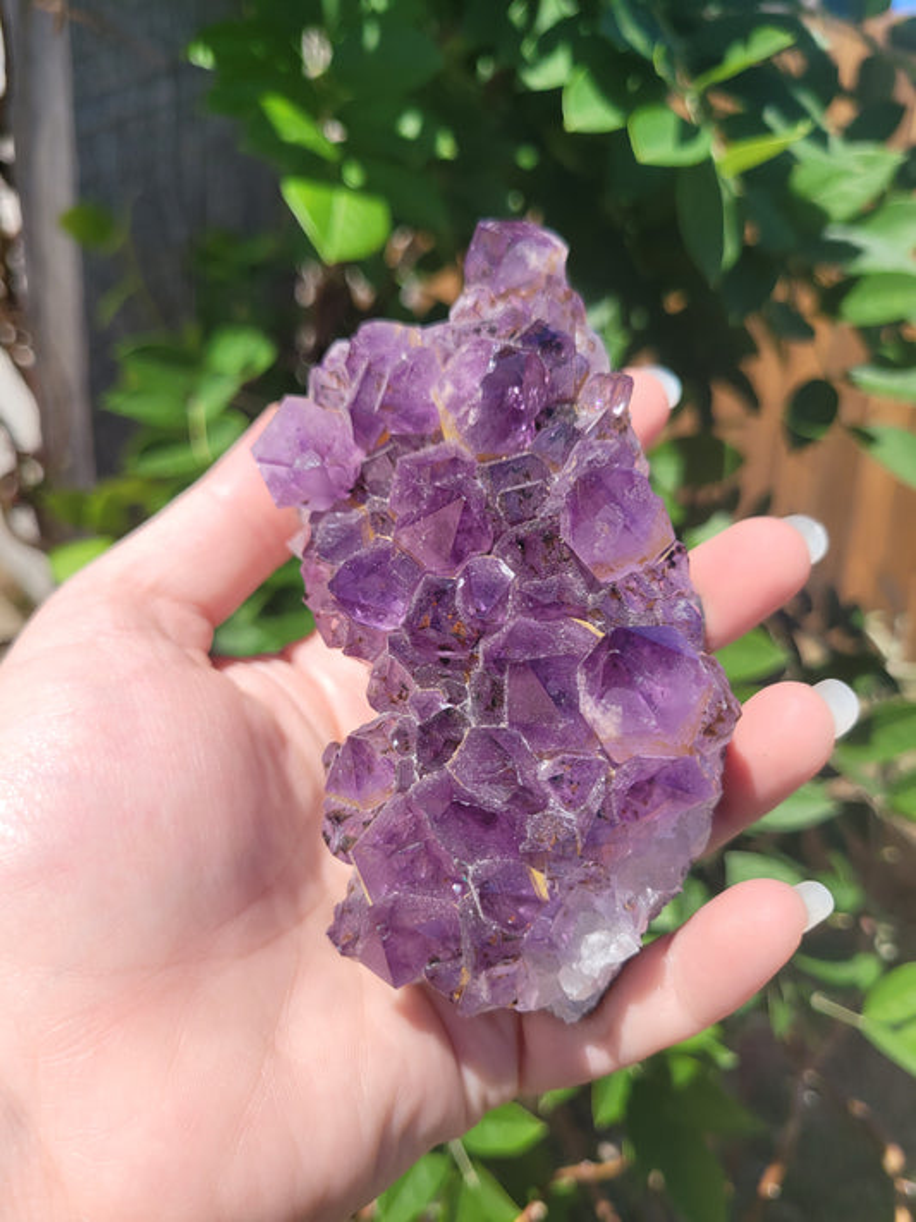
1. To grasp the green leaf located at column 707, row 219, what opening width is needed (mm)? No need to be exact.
17
